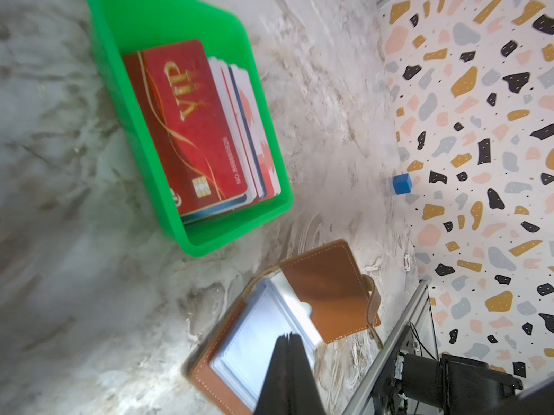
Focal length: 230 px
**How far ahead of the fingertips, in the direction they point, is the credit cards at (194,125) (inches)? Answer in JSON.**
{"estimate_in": 3.4}

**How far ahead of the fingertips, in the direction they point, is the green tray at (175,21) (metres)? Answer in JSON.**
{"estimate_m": 0.112}

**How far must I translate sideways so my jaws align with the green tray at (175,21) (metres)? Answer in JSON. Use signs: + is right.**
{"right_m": -0.065}

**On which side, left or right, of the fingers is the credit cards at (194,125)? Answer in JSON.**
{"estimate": "left"}

